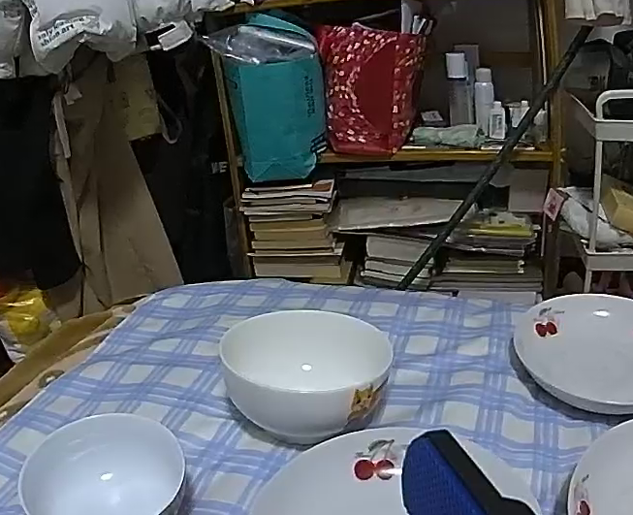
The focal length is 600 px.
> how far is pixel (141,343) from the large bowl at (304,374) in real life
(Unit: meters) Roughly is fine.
0.21
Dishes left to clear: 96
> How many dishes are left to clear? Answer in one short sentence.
There are 96 dishes left to clear.
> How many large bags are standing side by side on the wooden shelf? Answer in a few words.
Two bags
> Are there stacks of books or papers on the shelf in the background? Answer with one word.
Yes
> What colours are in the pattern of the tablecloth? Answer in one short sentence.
The tablecloth is blue and white.
